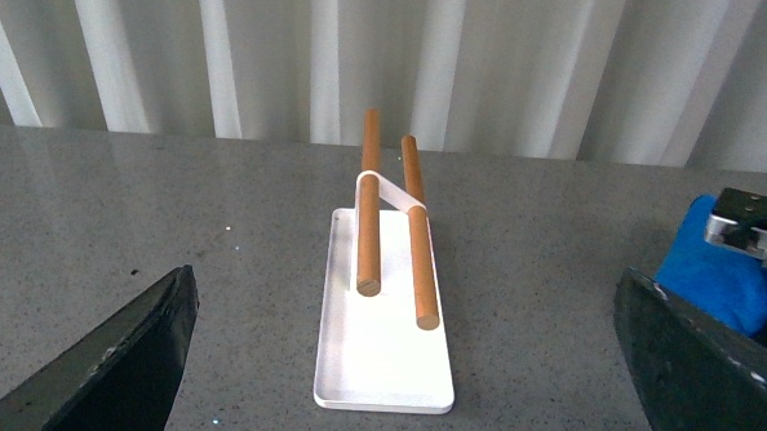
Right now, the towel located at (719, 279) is 41.1 cm from the gripper tips.
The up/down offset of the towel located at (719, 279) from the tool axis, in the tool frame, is 19.7 cm down.
